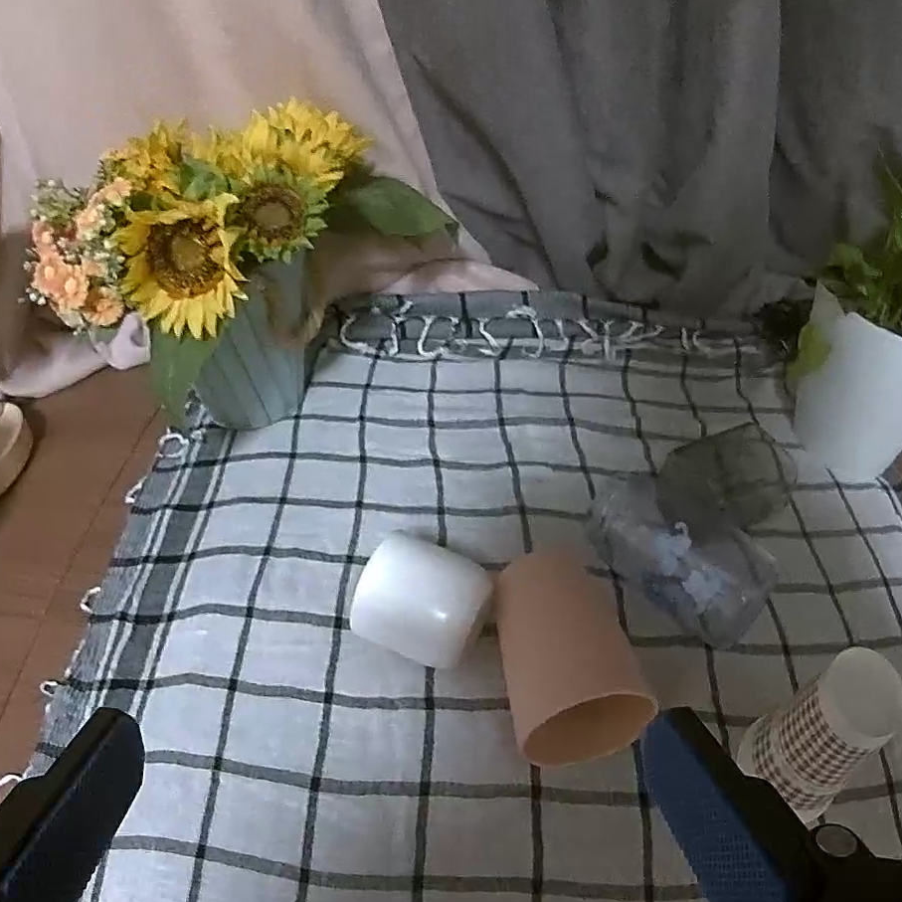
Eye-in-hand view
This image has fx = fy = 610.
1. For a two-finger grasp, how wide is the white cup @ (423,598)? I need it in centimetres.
7.2 centimetres
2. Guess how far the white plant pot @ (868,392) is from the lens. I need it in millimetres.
370 millimetres
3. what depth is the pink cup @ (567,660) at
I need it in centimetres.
28.3 centimetres
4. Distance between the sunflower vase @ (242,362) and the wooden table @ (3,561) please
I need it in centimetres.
27.4 centimetres
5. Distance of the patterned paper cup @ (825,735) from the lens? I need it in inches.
8.7 inches
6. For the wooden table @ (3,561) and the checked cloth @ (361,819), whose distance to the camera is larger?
the wooden table
